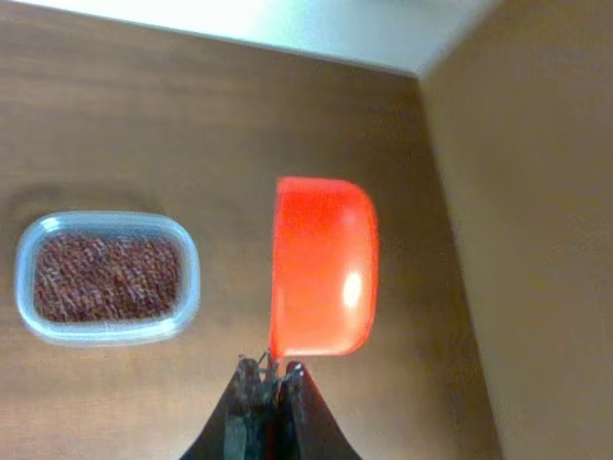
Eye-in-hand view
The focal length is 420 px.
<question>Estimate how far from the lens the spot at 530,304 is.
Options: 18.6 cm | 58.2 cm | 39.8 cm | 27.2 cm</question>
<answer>58.2 cm</answer>
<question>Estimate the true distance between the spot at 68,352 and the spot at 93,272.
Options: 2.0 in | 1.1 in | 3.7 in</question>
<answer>3.7 in</answer>
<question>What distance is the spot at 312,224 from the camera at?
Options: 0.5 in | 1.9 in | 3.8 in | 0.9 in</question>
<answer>3.8 in</answer>
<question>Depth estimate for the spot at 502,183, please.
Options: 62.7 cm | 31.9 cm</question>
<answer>62.7 cm</answer>
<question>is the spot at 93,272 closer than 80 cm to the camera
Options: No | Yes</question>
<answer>Yes</answer>
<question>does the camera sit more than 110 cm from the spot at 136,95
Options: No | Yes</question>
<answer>No</answer>
